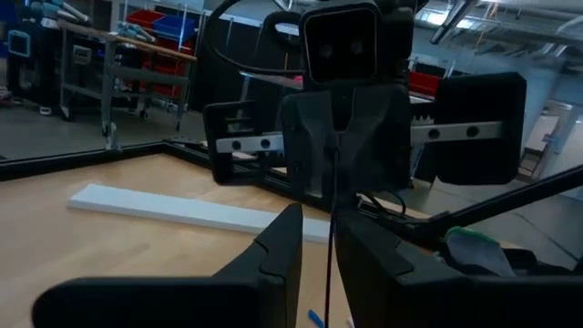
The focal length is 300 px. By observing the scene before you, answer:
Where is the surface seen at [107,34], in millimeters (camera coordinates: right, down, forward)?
(-1810, -1293, 2849)

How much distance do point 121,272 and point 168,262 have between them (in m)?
0.04

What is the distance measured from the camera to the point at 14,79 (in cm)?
304.2

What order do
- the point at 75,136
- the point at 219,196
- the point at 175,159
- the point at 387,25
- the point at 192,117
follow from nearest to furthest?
1. the point at 387,25
2. the point at 219,196
3. the point at 175,159
4. the point at 75,136
5. the point at 192,117

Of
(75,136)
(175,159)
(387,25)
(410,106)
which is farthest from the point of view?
(75,136)

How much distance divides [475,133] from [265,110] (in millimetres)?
135

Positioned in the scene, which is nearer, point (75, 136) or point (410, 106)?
point (410, 106)

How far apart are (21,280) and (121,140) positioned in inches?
112.57

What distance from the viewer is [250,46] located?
13.892 feet

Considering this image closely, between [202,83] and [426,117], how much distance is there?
4.37 meters

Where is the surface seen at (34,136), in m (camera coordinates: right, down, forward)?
(-2.114, -0.247, 2.378)

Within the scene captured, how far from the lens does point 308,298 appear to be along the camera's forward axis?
28.2 cm

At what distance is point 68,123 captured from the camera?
2.91 metres

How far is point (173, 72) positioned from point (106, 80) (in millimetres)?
966

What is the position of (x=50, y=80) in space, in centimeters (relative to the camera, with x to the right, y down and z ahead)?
(-249.5, -88.3, 299.6)

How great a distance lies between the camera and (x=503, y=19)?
12.262ft

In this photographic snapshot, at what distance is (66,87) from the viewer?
2971 mm

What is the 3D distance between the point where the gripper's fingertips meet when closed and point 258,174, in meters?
0.11

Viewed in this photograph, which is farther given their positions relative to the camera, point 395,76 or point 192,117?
point 192,117

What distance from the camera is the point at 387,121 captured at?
0.509ft

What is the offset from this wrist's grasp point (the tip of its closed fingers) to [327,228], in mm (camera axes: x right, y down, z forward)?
(38, 69, 310)

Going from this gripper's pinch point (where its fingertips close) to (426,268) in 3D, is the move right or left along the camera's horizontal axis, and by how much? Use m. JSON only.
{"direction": "right", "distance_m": 0.018}

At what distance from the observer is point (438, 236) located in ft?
1.47

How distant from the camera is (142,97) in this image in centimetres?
355.2

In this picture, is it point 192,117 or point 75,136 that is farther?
point 192,117

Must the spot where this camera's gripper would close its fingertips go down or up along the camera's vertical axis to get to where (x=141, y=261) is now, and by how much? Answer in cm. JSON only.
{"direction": "down", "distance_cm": 6.9}

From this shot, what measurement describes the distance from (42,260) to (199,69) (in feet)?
14.17
